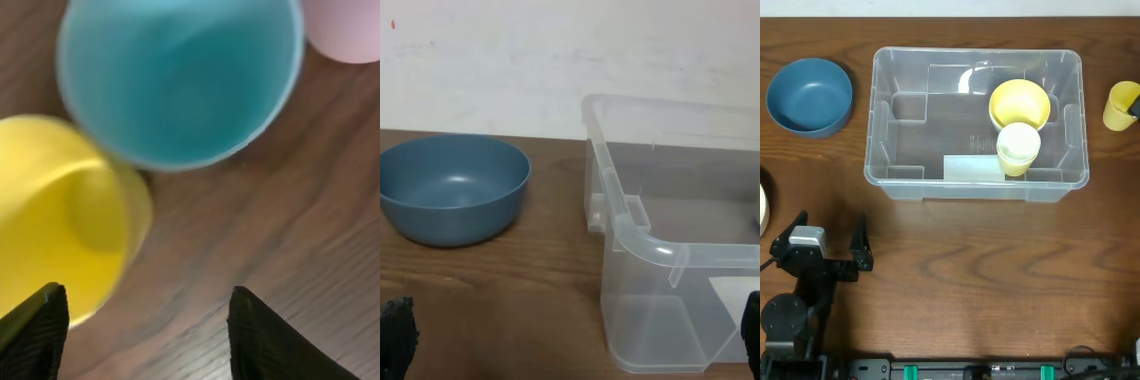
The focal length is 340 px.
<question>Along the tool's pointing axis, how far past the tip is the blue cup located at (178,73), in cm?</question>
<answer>Approximately 12.2 cm.</answer>
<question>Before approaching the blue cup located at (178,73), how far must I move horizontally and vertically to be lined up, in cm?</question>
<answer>Right 1.8 cm, up 5.1 cm.</answer>
